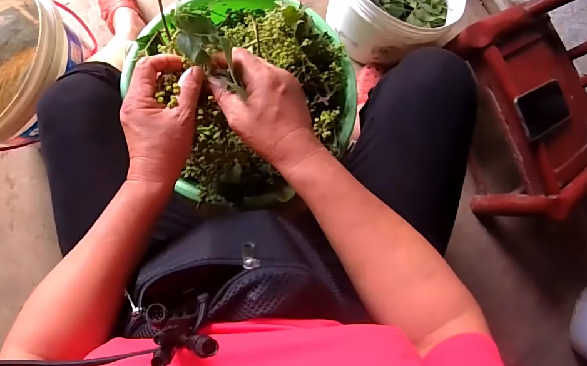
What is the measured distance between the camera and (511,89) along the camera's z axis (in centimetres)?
61.5

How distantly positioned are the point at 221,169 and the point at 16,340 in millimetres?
312

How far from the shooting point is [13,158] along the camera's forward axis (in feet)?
2.558

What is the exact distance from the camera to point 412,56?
16.24 inches

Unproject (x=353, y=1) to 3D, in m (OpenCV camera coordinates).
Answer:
(0.125, -0.330, 0.640)

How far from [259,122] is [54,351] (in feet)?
0.907

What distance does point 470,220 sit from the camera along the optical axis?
0.888 meters

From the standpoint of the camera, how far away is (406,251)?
327mm

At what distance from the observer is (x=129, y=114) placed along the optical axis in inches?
12.90

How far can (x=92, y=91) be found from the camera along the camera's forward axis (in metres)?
0.418

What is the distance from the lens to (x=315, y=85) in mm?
518

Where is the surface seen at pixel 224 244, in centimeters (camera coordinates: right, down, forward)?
(-5.9, 5.3, 32.2)

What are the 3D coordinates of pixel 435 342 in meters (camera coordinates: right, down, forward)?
(0.131, 0.128, 0.299)

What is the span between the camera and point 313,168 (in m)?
0.346
